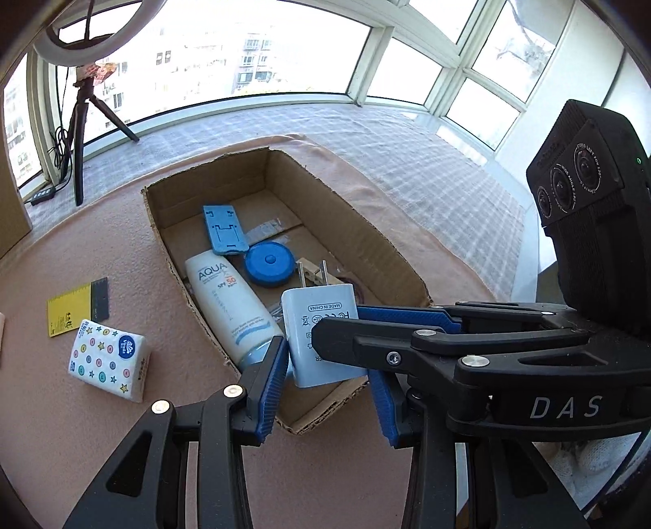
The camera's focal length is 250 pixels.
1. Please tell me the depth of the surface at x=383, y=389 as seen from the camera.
Measured from the camera, the surface at x=383, y=389 is 0.079 meters away.
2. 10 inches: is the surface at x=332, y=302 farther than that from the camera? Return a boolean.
false
